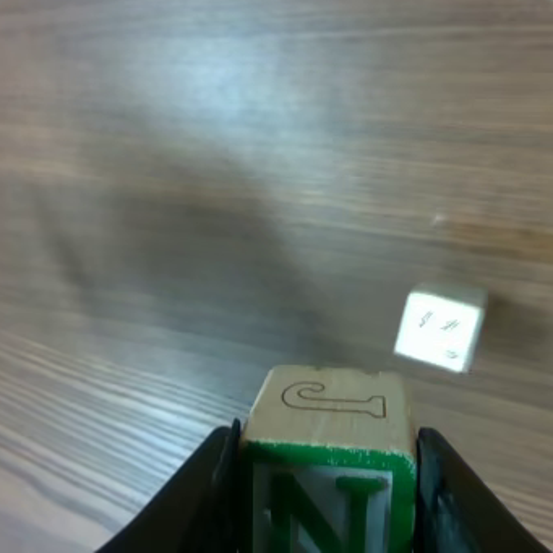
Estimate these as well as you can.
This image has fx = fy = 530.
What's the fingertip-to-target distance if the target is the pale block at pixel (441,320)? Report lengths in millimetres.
141 millimetres
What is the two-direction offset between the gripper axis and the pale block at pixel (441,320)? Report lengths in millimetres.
48 millimetres right and 47 millimetres down
